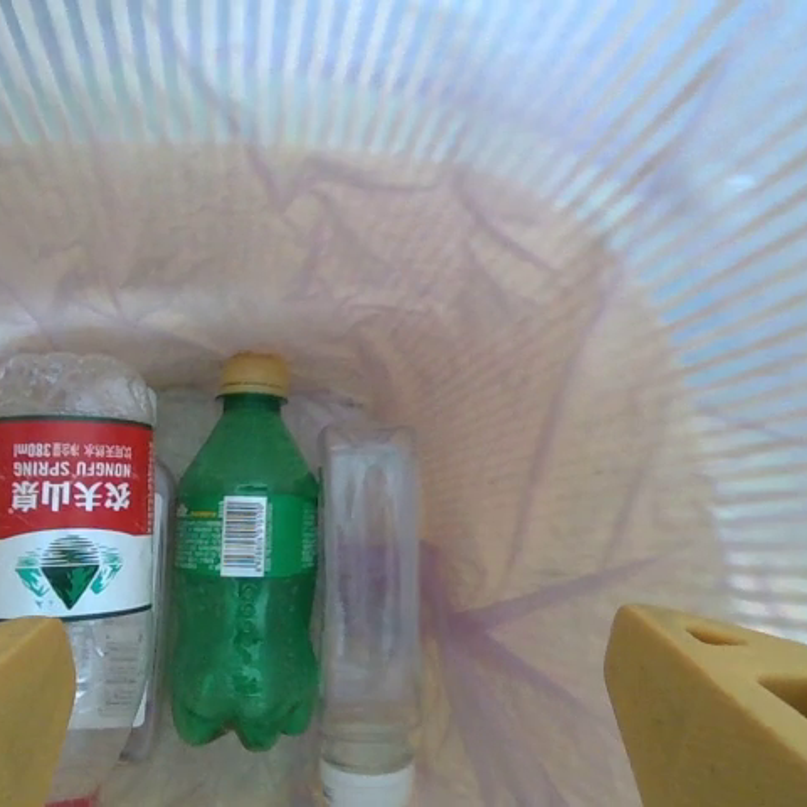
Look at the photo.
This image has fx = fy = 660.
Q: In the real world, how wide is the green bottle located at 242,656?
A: 2.2 in.
